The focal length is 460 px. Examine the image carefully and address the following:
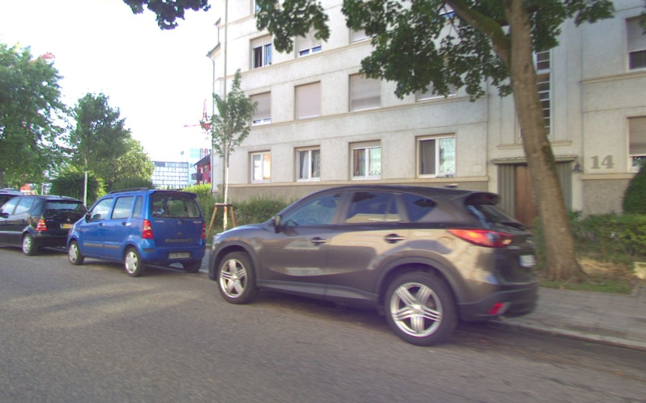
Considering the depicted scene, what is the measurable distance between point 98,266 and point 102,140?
1253 cm

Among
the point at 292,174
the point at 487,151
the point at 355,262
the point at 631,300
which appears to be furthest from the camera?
the point at 292,174

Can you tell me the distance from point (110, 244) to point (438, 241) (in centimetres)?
667

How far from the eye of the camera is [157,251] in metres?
8.31

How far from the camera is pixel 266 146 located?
77.0ft

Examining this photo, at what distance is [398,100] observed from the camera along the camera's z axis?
759 inches

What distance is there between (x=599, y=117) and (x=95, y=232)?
15.1 m

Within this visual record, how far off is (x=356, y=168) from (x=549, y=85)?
26.7 ft

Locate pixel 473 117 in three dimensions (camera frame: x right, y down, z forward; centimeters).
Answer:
(556, -303, 1753)

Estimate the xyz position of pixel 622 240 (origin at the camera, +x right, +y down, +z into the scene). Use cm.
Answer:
(549, 68, 907)

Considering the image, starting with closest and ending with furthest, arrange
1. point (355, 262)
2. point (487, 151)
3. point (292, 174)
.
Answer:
point (355, 262) < point (487, 151) < point (292, 174)

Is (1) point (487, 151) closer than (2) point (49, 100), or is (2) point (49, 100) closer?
(1) point (487, 151)

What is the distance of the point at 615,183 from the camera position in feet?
49.0

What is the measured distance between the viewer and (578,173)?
15.6 metres

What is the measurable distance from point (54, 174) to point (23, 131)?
3.23 meters

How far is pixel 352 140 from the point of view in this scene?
67.3 ft

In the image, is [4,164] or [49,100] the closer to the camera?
[4,164]

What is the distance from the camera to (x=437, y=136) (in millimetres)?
18331

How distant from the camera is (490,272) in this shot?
4522mm

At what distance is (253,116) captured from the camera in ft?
45.4

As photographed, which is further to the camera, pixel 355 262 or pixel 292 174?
pixel 292 174

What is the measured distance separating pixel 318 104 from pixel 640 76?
39.9 ft

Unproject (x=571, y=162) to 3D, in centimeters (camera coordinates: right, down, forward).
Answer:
(810, -127, 1586)
